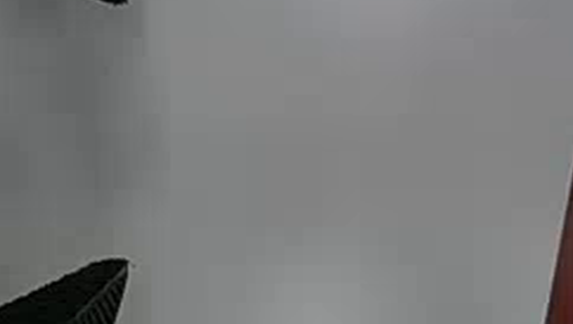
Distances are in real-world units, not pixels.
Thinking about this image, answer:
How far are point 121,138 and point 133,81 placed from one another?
23mm

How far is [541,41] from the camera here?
13.01 inches

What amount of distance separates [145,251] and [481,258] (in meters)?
0.230

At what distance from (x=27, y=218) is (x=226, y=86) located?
93mm

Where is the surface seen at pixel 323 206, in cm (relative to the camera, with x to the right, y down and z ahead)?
(2.0, 2.3, 27.0)

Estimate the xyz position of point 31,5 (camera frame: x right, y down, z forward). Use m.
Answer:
(-0.090, -0.056, 0.187)

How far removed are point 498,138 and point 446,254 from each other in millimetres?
84

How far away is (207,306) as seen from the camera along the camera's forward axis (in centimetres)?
24.8

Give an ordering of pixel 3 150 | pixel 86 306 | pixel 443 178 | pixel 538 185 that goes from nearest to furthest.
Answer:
pixel 86 306, pixel 3 150, pixel 443 178, pixel 538 185

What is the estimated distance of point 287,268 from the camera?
0.876 ft

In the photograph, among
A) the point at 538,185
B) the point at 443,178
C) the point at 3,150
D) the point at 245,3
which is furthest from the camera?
the point at 538,185

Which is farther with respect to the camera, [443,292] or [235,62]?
[443,292]

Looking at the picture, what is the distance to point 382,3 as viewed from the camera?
0.261 m

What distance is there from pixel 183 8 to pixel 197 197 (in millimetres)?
82

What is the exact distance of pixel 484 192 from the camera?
0.333 metres

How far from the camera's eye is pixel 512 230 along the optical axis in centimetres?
35.8

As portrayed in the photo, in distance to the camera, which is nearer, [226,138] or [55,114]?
[55,114]

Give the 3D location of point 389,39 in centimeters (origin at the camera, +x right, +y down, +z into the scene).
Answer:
(5.5, -6.6, 26.8)

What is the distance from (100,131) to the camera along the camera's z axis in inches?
8.19

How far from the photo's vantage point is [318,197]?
0.876 feet

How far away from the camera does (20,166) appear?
19.7 centimetres

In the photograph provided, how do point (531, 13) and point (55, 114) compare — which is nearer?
point (55, 114)

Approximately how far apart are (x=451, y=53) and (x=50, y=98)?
212mm
